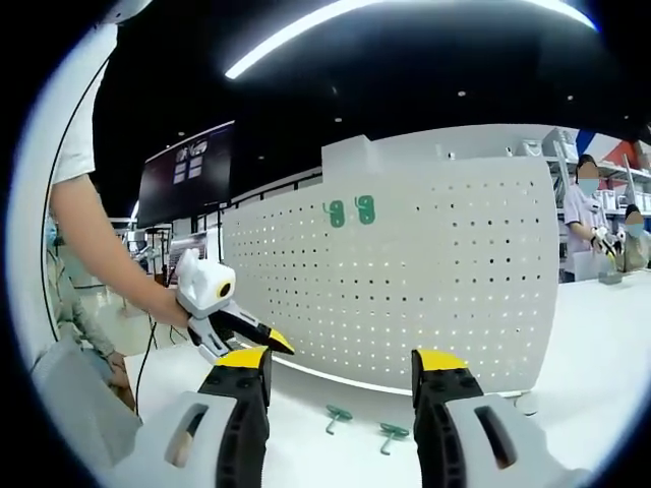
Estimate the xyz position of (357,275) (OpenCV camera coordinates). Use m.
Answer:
(0.032, 0.041, 0.338)

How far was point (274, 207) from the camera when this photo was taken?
1.387 ft

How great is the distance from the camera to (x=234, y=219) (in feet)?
1.642

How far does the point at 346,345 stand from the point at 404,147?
2.901m

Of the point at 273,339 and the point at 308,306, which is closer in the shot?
the point at 273,339

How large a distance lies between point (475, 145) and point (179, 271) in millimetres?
3034

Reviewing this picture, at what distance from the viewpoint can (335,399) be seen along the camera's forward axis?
30.9cm

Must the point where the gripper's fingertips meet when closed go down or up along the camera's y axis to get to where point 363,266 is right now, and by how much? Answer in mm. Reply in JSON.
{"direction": "up", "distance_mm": 28}

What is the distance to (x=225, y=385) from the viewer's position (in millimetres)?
65

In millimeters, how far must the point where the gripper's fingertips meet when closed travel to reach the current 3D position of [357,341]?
239

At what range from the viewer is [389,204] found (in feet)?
1.005

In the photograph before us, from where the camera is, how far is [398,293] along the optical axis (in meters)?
0.306

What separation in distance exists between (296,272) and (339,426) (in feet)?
0.925

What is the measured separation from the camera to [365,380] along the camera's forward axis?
0.339 m

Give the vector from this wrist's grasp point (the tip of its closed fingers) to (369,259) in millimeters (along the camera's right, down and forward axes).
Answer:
(38, -39, 199)

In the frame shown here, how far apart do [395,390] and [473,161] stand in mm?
388

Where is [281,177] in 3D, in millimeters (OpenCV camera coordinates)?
(-1100, -1417, 3979)

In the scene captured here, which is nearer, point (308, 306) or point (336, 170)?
point (308, 306)

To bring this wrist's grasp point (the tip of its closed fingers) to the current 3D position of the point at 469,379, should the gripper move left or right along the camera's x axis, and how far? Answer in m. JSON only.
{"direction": "right", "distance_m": 0.042}

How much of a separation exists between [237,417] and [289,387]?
1.199 ft

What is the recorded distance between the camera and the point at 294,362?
42.3cm

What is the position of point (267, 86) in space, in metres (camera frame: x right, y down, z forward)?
(-0.802, -1.858, 1.848)

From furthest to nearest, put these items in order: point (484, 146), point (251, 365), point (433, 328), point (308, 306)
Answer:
point (484, 146) > point (308, 306) > point (433, 328) > point (251, 365)

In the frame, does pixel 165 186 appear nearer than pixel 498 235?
No

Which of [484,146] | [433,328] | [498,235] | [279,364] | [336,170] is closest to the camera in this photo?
[498,235]

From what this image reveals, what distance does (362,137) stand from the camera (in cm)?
279.9

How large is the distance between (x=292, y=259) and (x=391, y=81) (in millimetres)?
2436
